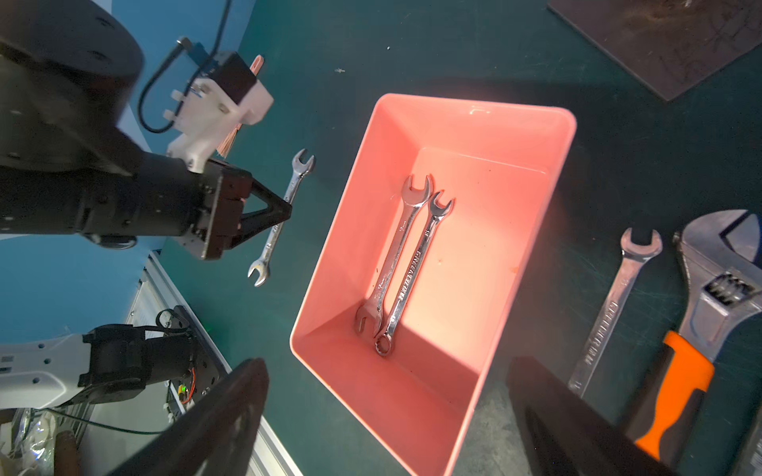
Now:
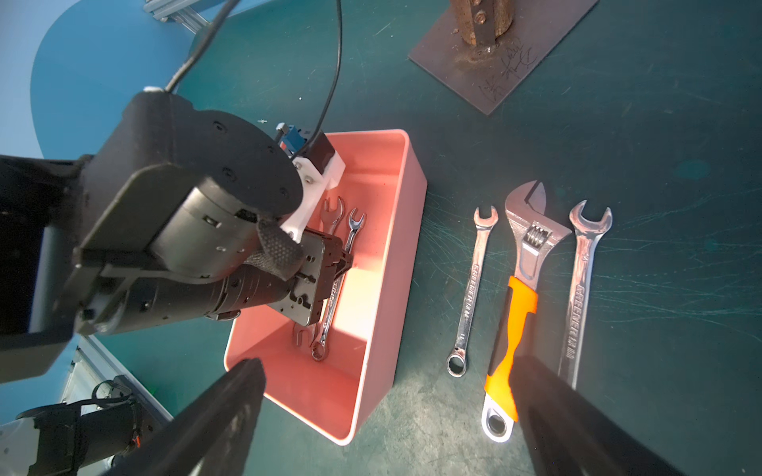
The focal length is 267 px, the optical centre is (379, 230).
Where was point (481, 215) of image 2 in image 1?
[634, 239]
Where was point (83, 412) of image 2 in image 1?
[148, 336]
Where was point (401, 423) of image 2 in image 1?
[475, 453]
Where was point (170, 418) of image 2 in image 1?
[222, 361]
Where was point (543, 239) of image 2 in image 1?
[742, 296]
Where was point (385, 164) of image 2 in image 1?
[505, 148]
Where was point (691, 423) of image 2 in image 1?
out of view
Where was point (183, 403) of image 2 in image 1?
[235, 351]
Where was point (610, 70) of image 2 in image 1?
out of view
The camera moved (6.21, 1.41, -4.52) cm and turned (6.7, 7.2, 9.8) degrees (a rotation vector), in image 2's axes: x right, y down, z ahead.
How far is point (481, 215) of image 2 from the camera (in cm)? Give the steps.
In image 1: (634, 239)
Lens distortion: small
Corrected for the turn = (634, 239) rotated by (-6.7, -7.2, -9.8) degrees = (577, 231)
Shift in x = 577 - 481 = 96 px
Pixels from centre = 577 - 379 = 198 px
Depth = (focal length * move right - pixels from centre * move ahead) / shift = (267 * 6.21 - 198 * (-4.52)) / 96 = (1658.07 - (-894.96)) / 96 = 2553.03 / 96 = 26.6 cm
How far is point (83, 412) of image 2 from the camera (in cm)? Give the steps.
In image 1: (148, 336)
Lens distortion: small, but non-square pixels can throw off triangulation
Estimated depth ≈ 42.5 cm
